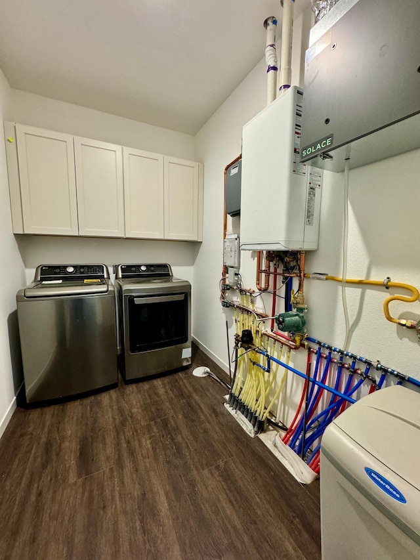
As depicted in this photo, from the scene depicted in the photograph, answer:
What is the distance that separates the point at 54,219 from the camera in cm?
205

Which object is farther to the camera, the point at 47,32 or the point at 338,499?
the point at 47,32

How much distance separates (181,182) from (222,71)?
1046 millimetres

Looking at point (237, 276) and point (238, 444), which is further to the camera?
point (237, 276)

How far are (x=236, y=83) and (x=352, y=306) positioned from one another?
6.89 feet

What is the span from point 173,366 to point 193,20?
276 centimetres

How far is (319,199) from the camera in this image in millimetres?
1272

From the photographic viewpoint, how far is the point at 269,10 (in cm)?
135

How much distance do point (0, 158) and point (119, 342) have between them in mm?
1984

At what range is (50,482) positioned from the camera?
123 cm

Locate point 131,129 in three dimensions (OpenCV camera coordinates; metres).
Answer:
(-0.90, -1.73, 2.53)

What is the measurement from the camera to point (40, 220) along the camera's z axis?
6.57ft

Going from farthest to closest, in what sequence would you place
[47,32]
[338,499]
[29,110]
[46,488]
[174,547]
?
[29,110], [47,32], [46,488], [174,547], [338,499]

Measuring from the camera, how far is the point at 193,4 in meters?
1.32

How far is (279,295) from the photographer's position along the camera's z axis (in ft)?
5.25

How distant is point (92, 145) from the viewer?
6.97 ft

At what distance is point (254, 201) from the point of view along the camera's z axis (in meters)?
1.40

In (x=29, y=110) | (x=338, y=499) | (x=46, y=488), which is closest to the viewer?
(x=338, y=499)

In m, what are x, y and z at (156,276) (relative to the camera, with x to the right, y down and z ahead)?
(-0.65, -0.05, 2.69)

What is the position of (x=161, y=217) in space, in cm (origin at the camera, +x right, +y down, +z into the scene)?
(-56, -71, 250)

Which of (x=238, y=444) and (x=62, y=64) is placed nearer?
(x=238, y=444)

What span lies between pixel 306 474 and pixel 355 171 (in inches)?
65.6

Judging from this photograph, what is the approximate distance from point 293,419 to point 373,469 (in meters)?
1.05
